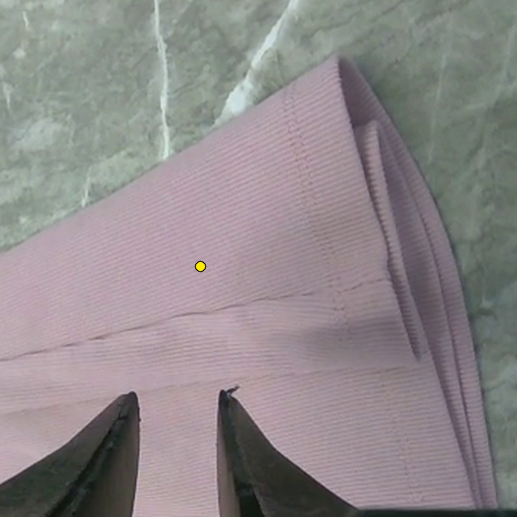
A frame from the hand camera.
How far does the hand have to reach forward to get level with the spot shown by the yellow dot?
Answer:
Still 6.4cm.
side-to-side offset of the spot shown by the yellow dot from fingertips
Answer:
For the spot shown by the yellow dot: 0.6cm right.
